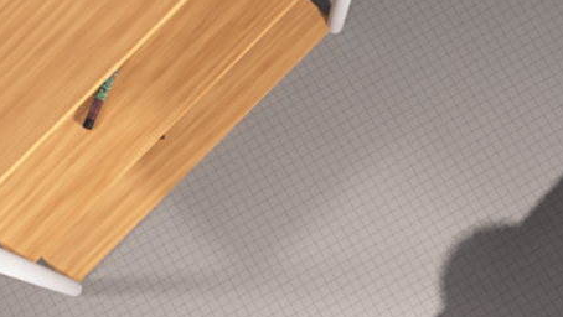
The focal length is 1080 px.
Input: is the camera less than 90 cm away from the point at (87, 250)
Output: No.
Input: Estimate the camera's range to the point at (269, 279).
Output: Around 118.3 cm.
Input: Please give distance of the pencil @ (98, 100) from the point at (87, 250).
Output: Around 29.4 cm.
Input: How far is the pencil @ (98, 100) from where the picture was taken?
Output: Around 92.5 cm.
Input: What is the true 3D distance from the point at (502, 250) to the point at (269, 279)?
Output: Around 25.7 cm.
